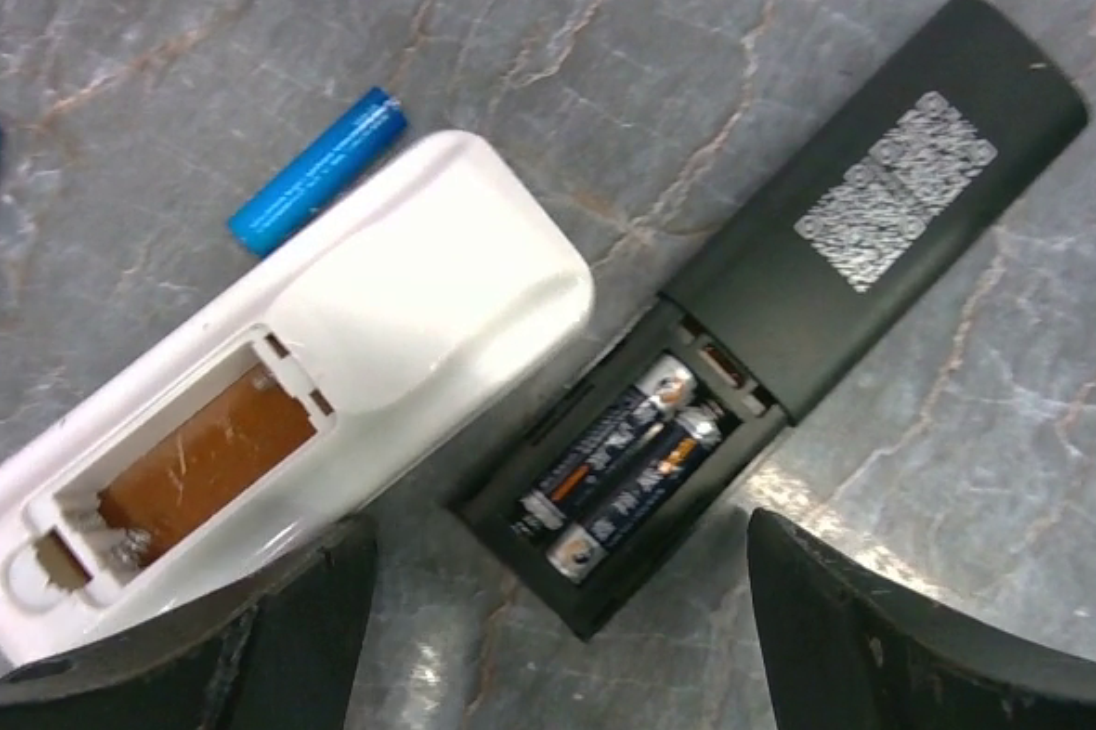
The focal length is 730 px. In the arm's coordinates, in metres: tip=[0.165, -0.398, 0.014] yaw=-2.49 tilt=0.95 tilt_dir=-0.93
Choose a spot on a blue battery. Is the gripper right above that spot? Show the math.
Blue battery: pixel (370, 125)
Where the gripper would land: (559, 537)
Error right in the image ~ -0.038 m
Error up in the image ~ 0.083 m
Image right, in the arm's axes = (cos(yaw), sin(yaw)) = (cos(-2.49), sin(-2.49)) = (-0.795, -0.606)
Image up, in the arm's axes = (-sin(yaw), cos(yaw)) = (0.606, -0.795)
Move = error right * image right + error up * image up = -0.038 * (-0.795, -0.606) + 0.083 * (0.606, -0.795) = (0.081, -0.043) m
New position = tip + move = (0.165, -0.398) + (0.081, -0.043) = (0.246, -0.441) m
Length of the move = sqrt(0.081**2 + (-0.043)**2) = 0.092 m
Lined up (within 0.02 m)? 0.092 >= 0.02, so no
